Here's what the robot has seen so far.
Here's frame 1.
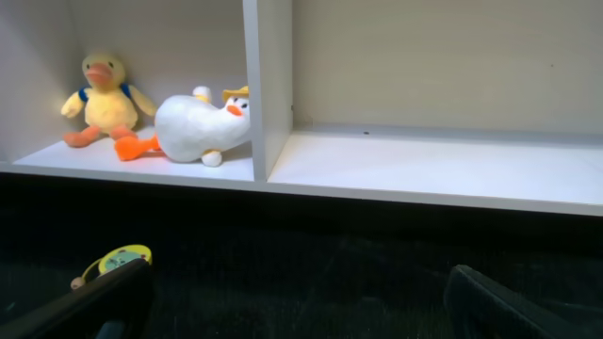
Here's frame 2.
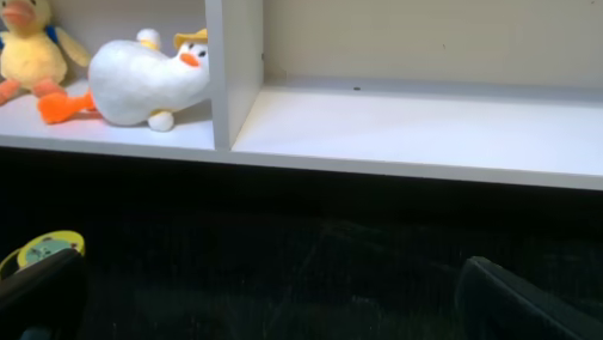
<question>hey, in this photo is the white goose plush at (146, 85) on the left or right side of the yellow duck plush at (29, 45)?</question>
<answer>right</answer>
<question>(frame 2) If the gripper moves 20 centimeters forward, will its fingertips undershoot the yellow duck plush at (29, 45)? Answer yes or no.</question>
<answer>yes</answer>
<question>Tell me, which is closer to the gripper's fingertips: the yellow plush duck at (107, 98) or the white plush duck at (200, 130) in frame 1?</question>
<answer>the white plush duck</answer>
